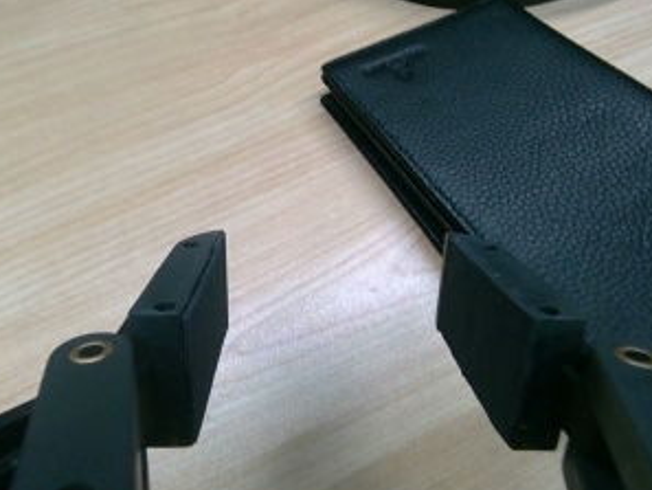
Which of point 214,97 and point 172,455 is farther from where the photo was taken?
point 214,97

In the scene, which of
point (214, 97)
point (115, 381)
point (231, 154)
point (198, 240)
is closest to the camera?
point (115, 381)

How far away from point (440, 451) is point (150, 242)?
115 millimetres

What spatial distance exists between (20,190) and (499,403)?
7.54 inches

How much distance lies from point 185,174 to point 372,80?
0.270 ft

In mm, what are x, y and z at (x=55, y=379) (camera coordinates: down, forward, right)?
(17, 59, -35)

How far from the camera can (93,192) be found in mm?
182

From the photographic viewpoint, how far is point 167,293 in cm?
7.6

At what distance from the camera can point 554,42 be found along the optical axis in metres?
0.194

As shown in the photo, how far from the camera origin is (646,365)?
66 millimetres

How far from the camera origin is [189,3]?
10.21 inches

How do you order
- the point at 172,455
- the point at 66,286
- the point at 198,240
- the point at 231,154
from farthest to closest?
the point at 231,154
the point at 66,286
the point at 172,455
the point at 198,240

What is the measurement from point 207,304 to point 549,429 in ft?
0.193

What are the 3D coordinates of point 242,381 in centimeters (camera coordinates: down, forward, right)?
(3.9, 13.7, -2.4)

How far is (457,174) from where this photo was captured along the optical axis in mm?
159

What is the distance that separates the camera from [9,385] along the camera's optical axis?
0.138 meters

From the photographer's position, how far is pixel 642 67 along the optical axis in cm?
20.6

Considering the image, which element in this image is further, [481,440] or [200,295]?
[481,440]

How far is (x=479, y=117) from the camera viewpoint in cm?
17.3

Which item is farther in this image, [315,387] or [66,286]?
[66,286]

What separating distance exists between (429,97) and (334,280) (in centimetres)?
7.9

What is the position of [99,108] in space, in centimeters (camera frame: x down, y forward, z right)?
(-6.3, 21.2, -10.5)

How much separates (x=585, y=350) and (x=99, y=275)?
0.146 meters
